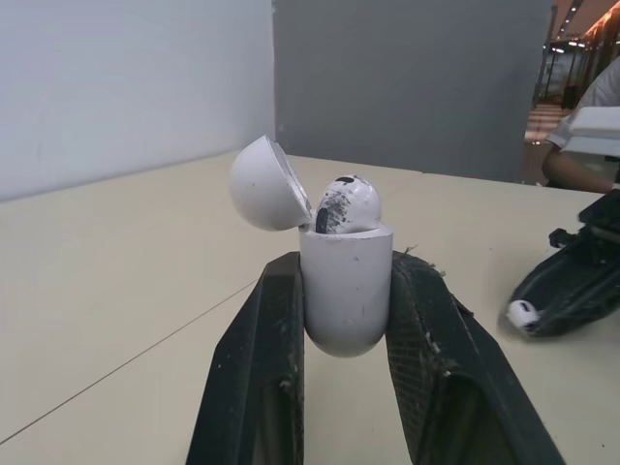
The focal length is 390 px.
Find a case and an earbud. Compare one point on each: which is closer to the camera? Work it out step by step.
Case: pixel (347, 291), depth ≈ 7.5 cm
Earbud: pixel (523, 314), depth ≈ 22.9 cm
Compare the depths: 7.5 < 22.9
Closer to the camera: case
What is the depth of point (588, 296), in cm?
21.4
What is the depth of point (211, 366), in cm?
6.2
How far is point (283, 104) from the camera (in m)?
0.866
